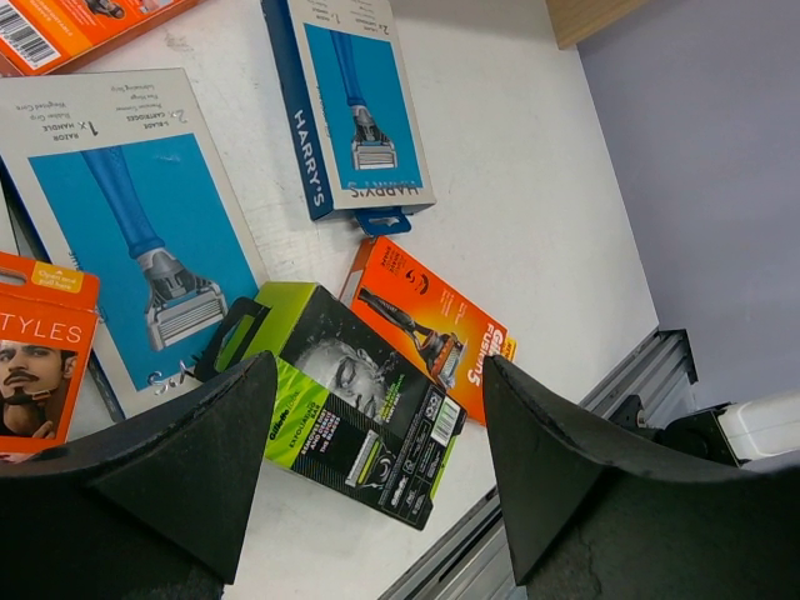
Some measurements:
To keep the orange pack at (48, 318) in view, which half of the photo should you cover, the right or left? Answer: Right
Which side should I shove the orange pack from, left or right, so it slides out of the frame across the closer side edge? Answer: Right
